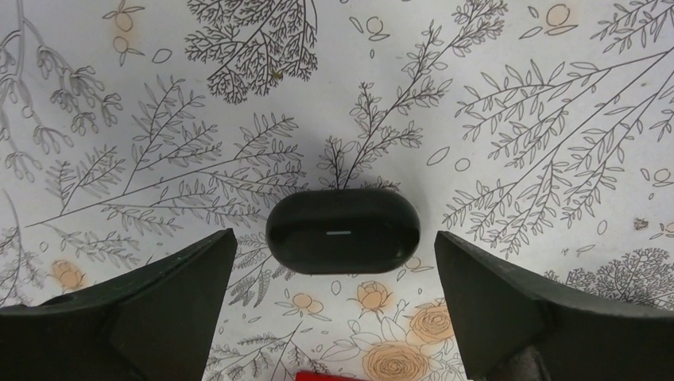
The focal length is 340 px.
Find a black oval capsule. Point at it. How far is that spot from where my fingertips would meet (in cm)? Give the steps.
Where the fingertips would meet: at (333, 237), depth ≈ 14.9 cm
Black oval capsule: at (345, 230), depth ≈ 13.9 cm
Ahead = object depth - fingertip depth = 13.9 - 14.9 = -1.0 cm
Right of the fingertips ≈ 0.5 cm
Down from the fingertips ≈ -0.4 cm
Distance = sqrt(ahead^2 + right^2 + down^2) = sqrt((-1.0)^2 + 0.5^2 + (-0.4)^2) = 1.2 cm
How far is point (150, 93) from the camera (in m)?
0.143
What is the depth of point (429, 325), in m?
0.188
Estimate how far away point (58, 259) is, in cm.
18.9
